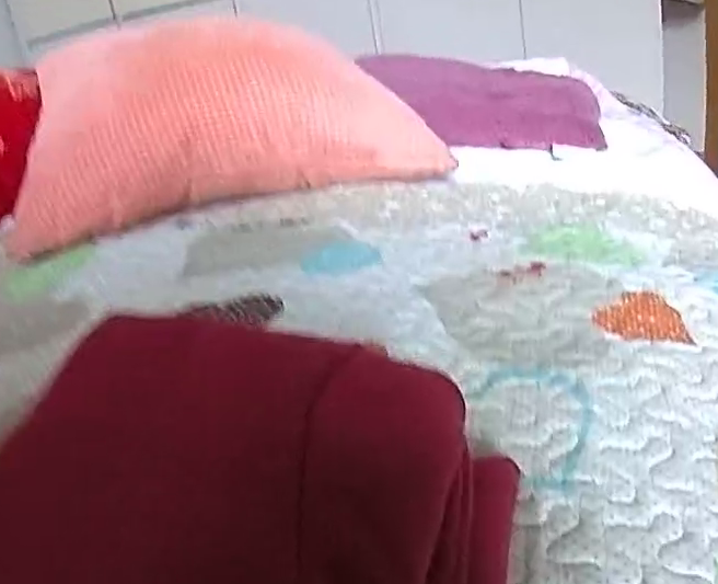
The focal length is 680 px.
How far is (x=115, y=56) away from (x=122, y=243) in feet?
0.790

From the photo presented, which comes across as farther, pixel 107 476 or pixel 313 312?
pixel 313 312

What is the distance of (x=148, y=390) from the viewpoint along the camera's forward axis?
0.811ft

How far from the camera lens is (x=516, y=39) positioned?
1949 mm

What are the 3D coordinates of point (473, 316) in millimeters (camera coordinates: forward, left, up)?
(400, -67, -12)

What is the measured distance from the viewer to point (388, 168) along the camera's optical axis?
0.638m

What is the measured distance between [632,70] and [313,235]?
1.790 metres

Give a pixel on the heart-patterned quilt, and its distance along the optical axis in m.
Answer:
[705, 422], 0.302 m

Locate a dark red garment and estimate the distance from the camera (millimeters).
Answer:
[212,510], 188 millimeters

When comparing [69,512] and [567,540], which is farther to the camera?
[567,540]

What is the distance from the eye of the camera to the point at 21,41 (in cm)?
219.6

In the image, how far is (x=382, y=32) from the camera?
1.989 m

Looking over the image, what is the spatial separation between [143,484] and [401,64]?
0.951 metres

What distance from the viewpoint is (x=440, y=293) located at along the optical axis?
0.431 meters

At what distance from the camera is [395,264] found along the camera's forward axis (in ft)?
1.557

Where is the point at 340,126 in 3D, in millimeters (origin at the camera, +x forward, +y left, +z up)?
(623, 11, 156)

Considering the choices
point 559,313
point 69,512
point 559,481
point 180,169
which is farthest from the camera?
point 180,169

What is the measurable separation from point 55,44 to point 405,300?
2269 millimetres

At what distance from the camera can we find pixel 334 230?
0.545 meters
